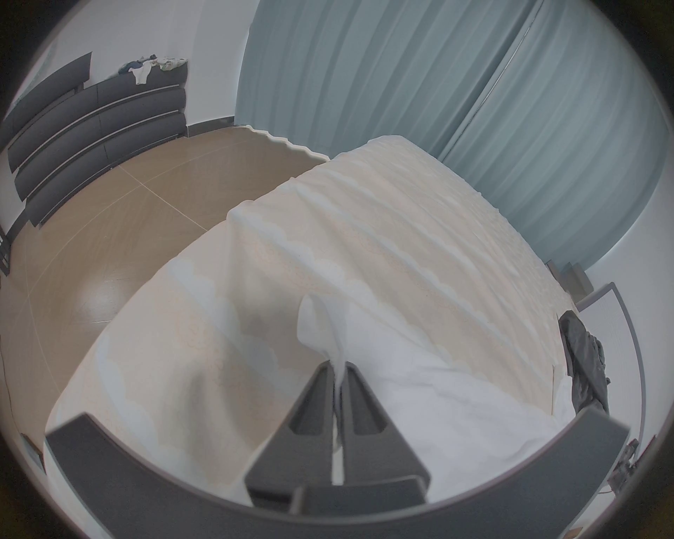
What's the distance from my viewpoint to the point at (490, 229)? 0.402m.
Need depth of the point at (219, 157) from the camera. 0.865m.
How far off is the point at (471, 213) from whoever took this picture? 0.394m.
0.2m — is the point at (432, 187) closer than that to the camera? No.
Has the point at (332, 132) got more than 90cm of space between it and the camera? Yes.
